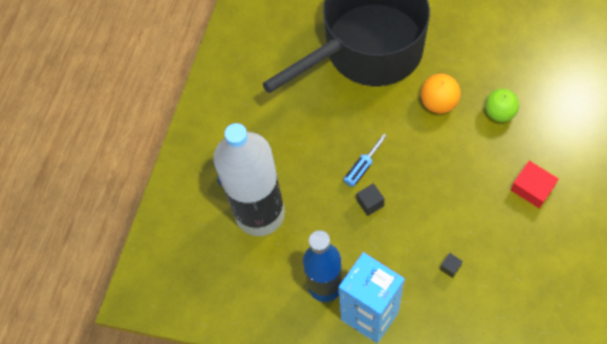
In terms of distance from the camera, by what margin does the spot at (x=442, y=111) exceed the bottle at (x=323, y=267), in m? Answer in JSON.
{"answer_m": 0.25}

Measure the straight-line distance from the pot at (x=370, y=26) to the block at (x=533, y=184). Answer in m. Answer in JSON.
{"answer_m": 0.47}

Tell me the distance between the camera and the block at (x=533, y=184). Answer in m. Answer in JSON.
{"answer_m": 1.41}

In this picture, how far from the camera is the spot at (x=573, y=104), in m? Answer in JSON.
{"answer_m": 1.51}

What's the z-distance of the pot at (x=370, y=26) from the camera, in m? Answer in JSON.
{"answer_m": 1.61}

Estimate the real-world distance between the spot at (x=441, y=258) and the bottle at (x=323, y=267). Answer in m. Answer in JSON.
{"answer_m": 0.27}

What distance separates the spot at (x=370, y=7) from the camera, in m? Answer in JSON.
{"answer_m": 1.63}

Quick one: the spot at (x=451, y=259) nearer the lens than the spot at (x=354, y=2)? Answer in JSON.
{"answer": true}

